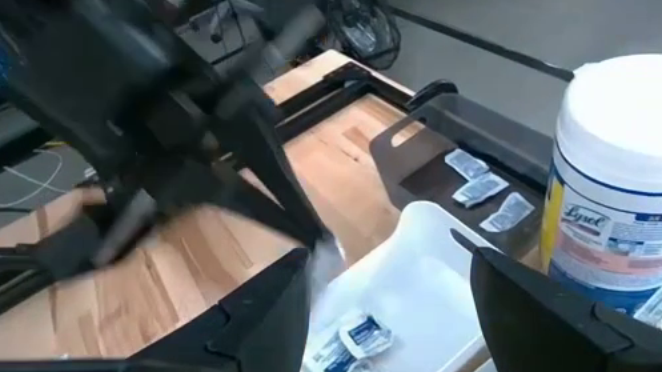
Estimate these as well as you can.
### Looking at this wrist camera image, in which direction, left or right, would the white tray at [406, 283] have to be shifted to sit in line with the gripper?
left

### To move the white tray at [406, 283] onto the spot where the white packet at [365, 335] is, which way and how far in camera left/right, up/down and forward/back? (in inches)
1.7 in to the left, 1.7 in down, 1.4 in back

